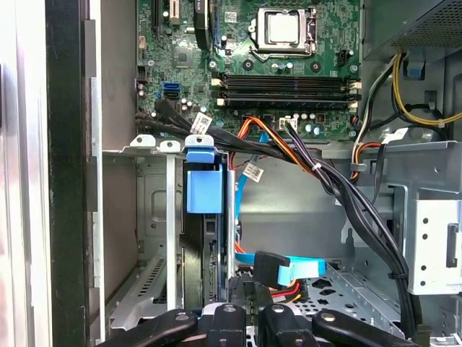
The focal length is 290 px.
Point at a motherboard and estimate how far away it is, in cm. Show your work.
Pixel: (276, 61)
Edge pixels: (137, 70), (358, 70)
Apparent size = 358 - 137 = 221 px
Real size ≈ 24.1 cm
Distance from the camera = focal length · real size / apparent size = 290 · 24.1 / 221 = 31.6 cm
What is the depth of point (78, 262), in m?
0.157
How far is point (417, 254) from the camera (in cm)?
17.8
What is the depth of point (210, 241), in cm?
18.2
